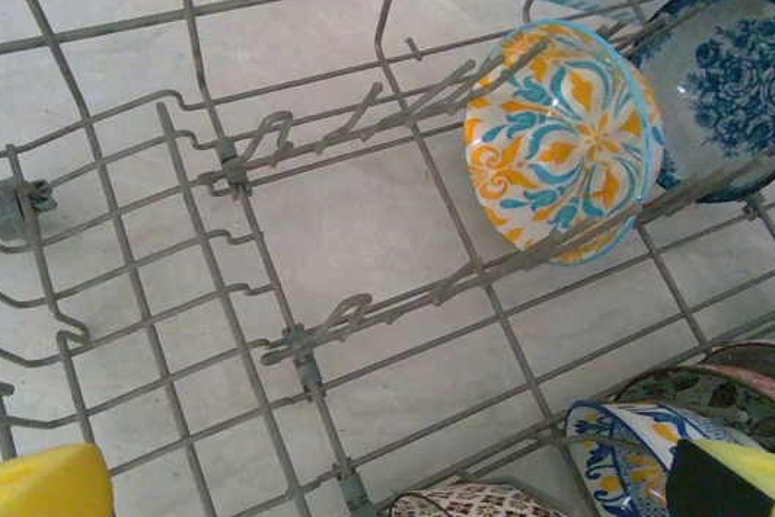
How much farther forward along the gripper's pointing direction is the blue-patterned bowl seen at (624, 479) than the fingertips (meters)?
Around 0.142m to go.
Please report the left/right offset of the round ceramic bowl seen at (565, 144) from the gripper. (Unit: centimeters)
Probably 10.0cm to the right.
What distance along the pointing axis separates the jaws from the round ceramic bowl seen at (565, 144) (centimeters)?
Around 24.1cm to go.
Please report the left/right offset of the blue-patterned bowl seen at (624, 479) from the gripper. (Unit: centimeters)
12.2cm to the right or so.
